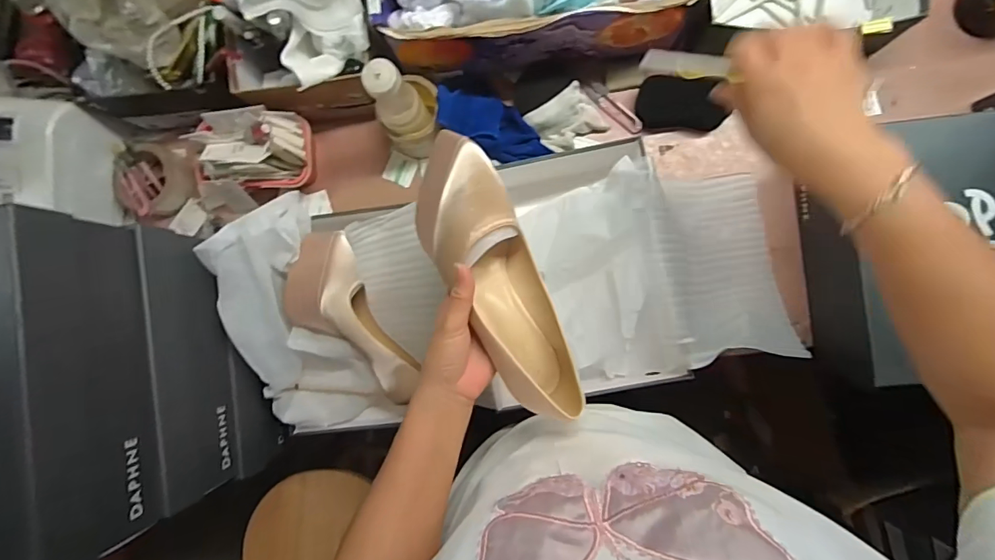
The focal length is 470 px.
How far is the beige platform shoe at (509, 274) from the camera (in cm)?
42.5
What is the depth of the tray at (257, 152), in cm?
64.4
